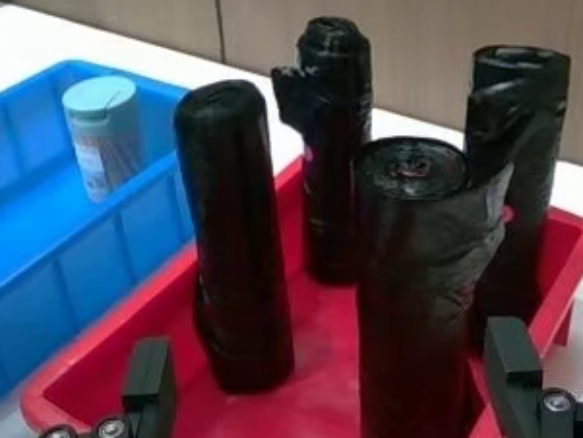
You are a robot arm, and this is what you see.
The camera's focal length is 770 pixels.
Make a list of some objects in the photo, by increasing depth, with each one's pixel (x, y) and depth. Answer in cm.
black plastic bag roll: [529, 84]; 34.6 cm
black plastic bag roll: [241, 301]; 36.6 cm
black plastic bag roll: [328, 95]; 40.2 cm

